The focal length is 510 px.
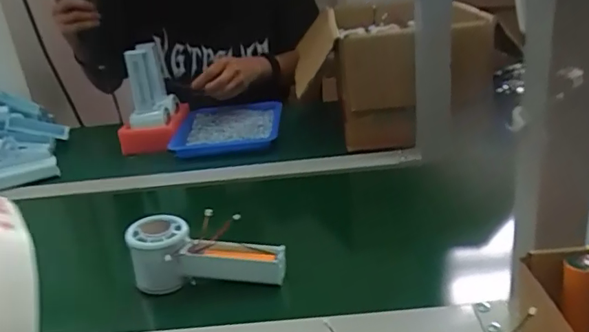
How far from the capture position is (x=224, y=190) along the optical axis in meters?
0.748

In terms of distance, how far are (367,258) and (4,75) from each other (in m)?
0.830

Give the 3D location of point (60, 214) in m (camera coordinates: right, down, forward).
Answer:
(-0.355, 0.074, 0.778)

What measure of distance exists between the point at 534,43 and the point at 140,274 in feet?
1.285

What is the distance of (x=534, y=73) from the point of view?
0.340 meters

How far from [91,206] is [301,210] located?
12.38 inches

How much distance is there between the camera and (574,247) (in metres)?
0.363

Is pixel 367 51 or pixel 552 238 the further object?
pixel 367 51

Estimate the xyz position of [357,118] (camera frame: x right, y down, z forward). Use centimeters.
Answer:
(9.1, -6.8, 74.3)

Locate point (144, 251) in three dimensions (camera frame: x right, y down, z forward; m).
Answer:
(-0.140, 0.080, 0.477)

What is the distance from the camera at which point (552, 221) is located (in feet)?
1.177

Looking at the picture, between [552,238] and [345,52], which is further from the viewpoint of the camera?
[345,52]

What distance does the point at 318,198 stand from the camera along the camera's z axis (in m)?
0.767

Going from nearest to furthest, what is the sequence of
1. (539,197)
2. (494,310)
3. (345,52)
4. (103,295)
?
(539,197) < (494,310) < (345,52) < (103,295)

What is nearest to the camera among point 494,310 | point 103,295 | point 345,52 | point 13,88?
point 494,310

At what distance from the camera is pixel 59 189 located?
2.470ft

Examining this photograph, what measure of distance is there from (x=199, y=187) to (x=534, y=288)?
0.481 metres

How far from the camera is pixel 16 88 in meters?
1.079

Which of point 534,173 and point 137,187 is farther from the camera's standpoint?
point 137,187

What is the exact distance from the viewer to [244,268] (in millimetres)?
487

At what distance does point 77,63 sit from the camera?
3.342 ft

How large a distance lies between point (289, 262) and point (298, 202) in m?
0.117

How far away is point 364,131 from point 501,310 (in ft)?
1.230
